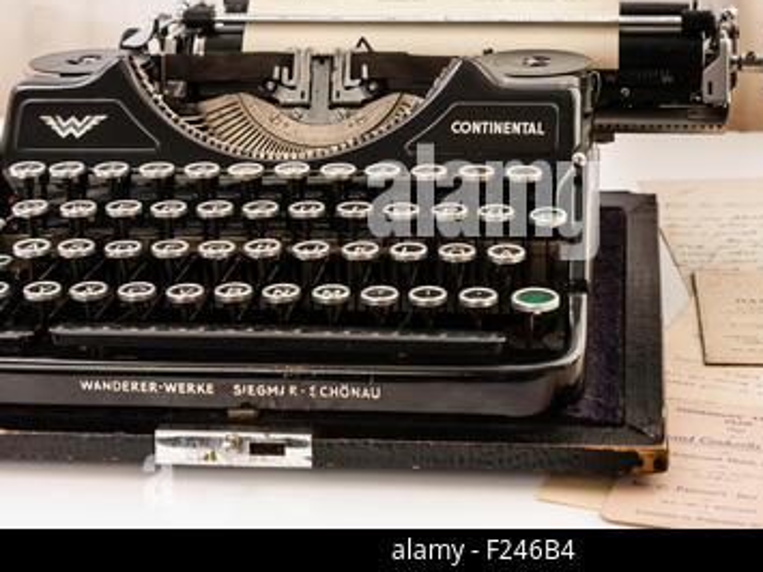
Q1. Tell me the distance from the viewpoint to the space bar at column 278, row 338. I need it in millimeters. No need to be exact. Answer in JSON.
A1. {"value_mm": 748}

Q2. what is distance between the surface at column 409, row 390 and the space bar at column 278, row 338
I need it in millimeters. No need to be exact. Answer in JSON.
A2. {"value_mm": 60}

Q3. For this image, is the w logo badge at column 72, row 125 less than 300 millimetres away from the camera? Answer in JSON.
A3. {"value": false}

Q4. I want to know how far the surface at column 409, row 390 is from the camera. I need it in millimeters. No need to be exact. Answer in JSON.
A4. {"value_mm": 733}

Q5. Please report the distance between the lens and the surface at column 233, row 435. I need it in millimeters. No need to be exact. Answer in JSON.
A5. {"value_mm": 734}

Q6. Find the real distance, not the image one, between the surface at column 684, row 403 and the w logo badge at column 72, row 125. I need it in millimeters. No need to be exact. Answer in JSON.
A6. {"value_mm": 306}

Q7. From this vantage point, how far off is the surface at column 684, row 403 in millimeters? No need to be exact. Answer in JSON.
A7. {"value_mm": 789}

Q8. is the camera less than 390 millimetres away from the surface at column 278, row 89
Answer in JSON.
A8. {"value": false}

